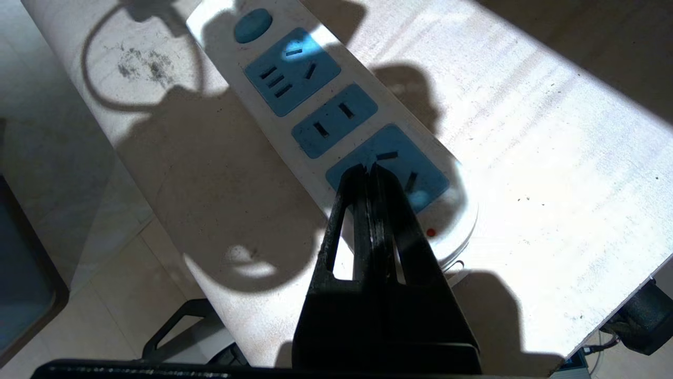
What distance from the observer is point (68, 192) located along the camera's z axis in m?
1.11

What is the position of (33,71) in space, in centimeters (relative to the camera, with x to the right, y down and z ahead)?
(-111.6, -44.9, 123.3)

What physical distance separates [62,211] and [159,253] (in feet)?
1.32

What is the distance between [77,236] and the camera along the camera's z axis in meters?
1.07

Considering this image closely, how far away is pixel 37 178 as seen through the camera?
3.798ft

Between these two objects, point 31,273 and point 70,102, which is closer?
point 31,273

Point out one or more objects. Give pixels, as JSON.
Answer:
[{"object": "power strip", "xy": [294, 89]}]

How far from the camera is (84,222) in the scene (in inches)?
42.17

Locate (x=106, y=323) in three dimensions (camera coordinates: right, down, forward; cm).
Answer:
(-69.8, 40.1, 101.7)

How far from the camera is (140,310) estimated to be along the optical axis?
39.18 inches

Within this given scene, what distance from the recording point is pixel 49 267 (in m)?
1.02

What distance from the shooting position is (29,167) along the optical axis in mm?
1176

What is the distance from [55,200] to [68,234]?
14.1 cm

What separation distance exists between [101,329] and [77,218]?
36.1 cm

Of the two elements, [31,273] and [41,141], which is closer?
[31,273]

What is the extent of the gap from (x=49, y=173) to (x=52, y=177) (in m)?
0.02

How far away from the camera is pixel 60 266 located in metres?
1.06
